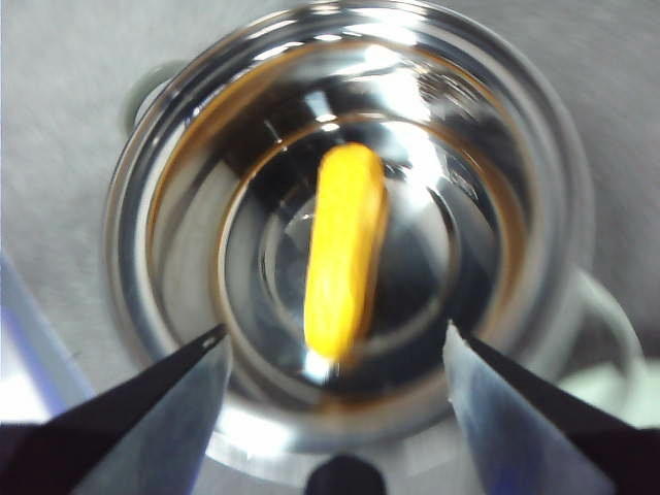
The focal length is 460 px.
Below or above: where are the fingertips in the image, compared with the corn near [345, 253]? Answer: In the image, the fingertips are below the corn near [345, 253].
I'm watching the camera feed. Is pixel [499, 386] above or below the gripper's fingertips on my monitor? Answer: In the photo, pixel [499, 386] is below the gripper's fingertips.
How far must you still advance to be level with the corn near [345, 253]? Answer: That'd be 12.9 cm.
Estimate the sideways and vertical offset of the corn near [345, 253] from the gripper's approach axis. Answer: It's 0.5 cm right and 2.7 cm down in the gripper's frame.
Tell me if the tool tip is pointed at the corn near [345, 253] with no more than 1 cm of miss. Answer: No.
